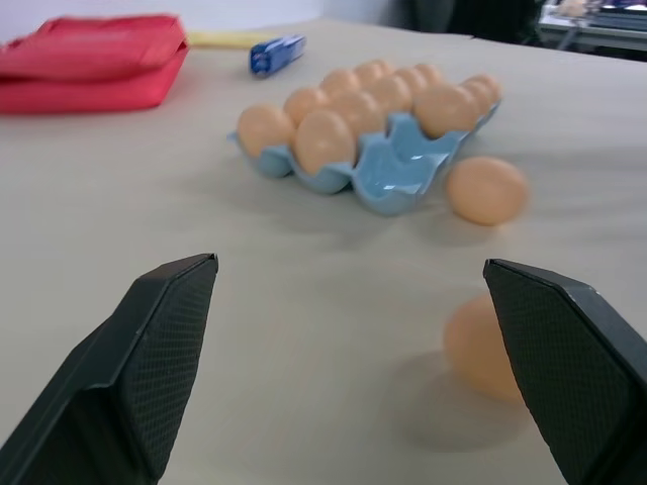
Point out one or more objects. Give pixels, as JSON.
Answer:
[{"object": "egg", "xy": [484, 348]}]

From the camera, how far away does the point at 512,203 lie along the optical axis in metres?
0.223

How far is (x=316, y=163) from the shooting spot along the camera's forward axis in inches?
9.57

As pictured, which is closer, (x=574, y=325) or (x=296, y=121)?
(x=574, y=325)

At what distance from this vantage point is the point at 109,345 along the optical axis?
0.061 m

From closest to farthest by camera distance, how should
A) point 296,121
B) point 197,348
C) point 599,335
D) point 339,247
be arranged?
point 599,335, point 197,348, point 339,247, point 296,121

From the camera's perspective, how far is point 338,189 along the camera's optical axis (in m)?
0.262

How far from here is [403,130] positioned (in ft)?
0.944

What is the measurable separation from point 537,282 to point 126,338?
75 mm

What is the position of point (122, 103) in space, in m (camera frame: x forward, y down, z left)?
(0.404, -0.144, 0.202)

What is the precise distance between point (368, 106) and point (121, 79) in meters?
0.271

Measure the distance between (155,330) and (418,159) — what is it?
24.5 cm

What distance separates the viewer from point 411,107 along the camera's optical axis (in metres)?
0.313

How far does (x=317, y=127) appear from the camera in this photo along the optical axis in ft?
0.810

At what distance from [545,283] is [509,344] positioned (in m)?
0.022

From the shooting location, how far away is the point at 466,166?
0.781 feet

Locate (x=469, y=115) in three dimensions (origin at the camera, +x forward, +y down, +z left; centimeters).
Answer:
(28.3, -9.2, -10.7)

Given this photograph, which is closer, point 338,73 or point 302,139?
point 302,139
